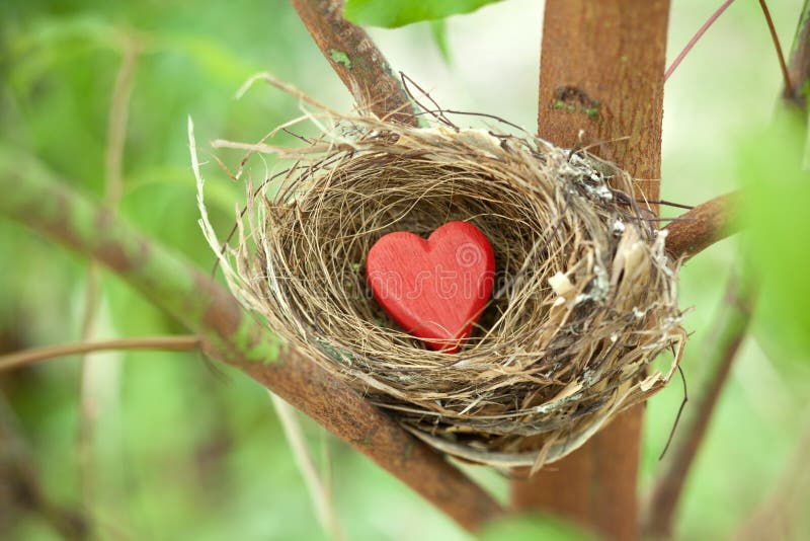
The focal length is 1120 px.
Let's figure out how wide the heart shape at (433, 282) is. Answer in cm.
Approximately 2.7 centimetres
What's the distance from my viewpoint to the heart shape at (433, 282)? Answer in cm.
Approximately 23.8 centimetres
